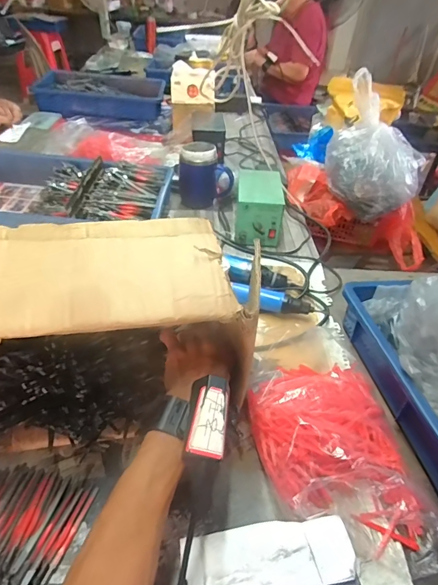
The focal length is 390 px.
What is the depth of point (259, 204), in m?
0.791
